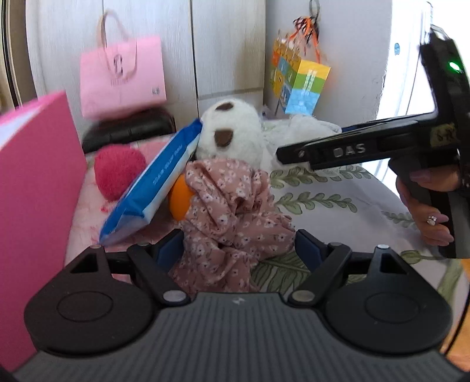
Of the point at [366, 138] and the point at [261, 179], the point at [366, 138] is higher.
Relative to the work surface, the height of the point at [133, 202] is 5.2 cm.
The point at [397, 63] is 14.1 cm above the work surface.
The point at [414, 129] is 10.5 cm above the work surface.
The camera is 14.1 cm above the work surface.
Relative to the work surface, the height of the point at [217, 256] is 3.2 cm.
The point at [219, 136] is 5.3 cm above the work surface.
